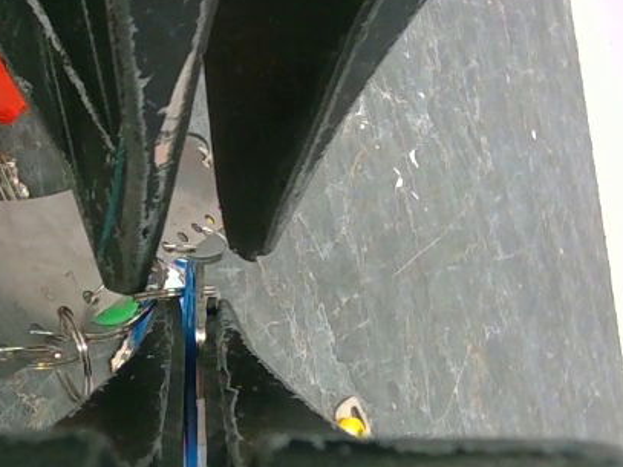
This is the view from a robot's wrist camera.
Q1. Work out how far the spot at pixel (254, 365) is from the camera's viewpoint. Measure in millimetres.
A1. That's 105 millimetres.

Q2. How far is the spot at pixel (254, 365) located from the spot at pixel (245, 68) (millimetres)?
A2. It's about 68 millimetres.

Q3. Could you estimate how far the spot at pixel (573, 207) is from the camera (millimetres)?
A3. It's 613 millimetres away.

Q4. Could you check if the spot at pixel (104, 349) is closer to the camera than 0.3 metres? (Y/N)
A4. Y

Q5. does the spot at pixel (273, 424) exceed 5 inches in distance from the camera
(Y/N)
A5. N

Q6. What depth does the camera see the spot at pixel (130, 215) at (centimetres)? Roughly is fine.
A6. About 12 centimetres.

